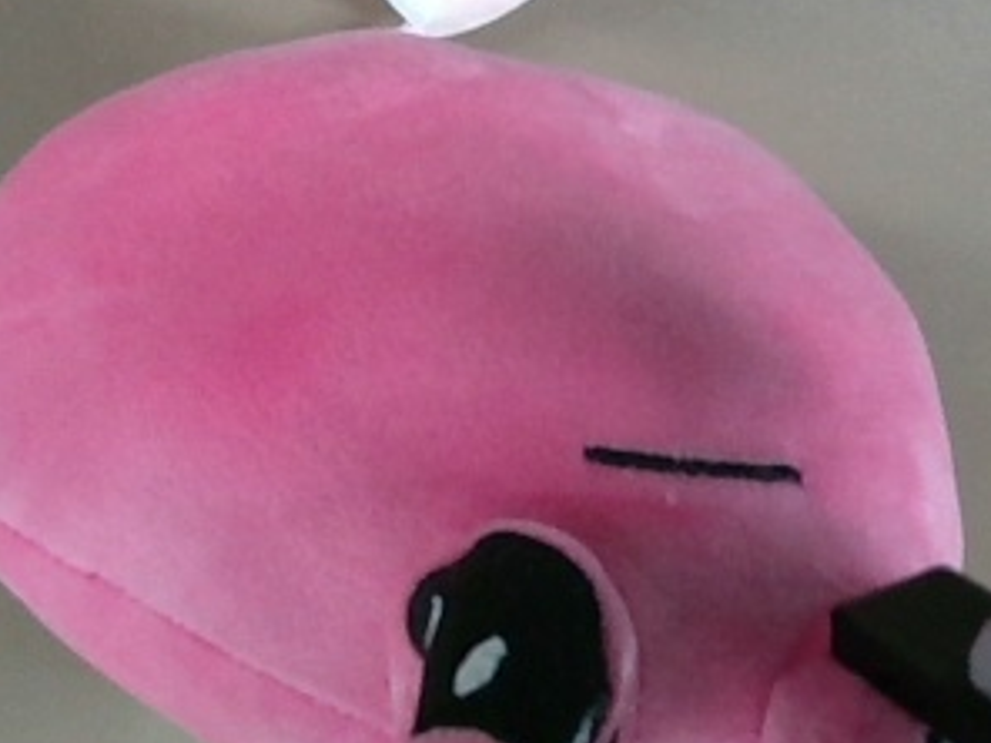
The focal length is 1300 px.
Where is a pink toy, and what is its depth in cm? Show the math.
Position in the image: (336, 312)
Opposite edges: (165, 712), (943, 423)
Apparent span = sqrt((943 - 165)^2 + (712 - 423)^2) = 830 px
Real span ≈ 12.6 cm
Distance from the camera = focal length * real span / apparent span = 1300 * 12.6 / 830 = 19.7 cm
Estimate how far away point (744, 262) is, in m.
0.20
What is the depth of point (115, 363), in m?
0.18
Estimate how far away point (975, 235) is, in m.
0.56
